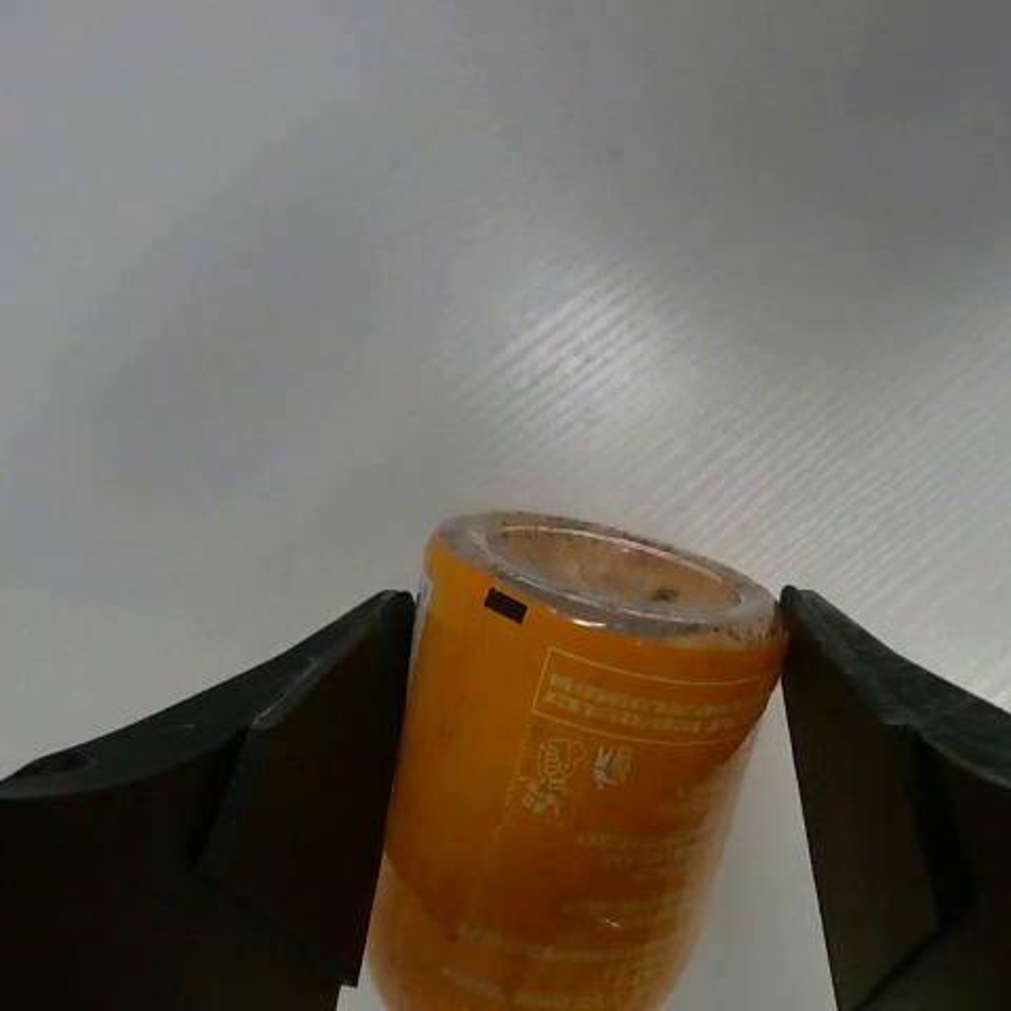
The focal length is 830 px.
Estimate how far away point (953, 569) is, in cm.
20.5
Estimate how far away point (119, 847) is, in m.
0.063
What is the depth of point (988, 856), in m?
0.061
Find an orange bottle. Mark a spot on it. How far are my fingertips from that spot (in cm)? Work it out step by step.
Where the fingertips would meet: pixel (596, 607), depth ≈ 14.9 cm
Orange bottle: pixel (578, 780), depth ≈ 11.4 cm
Ahead = object depth − fingertip depth = 11.4 − 14.9 = -3.5 cm
Right of the fingertips ≈ -0.1 cm
Down from the fingertips ≈ 2.0 cm
Total distance = √(ahead² + right² + down²) = √((-3.5)² + (-0.1)² + 2.0²) = 4.0 cm
